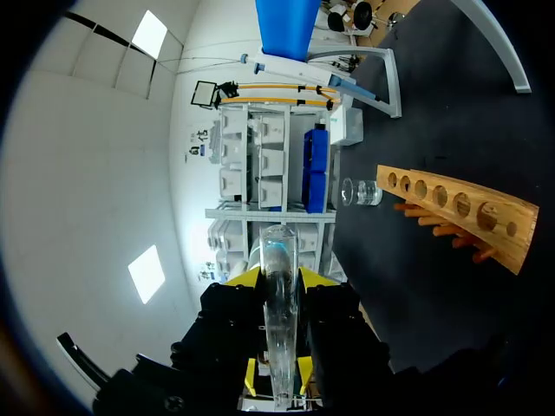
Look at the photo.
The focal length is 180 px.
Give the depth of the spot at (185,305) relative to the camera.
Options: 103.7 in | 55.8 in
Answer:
103.7 in
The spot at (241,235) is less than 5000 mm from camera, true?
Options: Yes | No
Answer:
Yes
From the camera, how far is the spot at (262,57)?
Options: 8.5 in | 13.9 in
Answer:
8.5 in
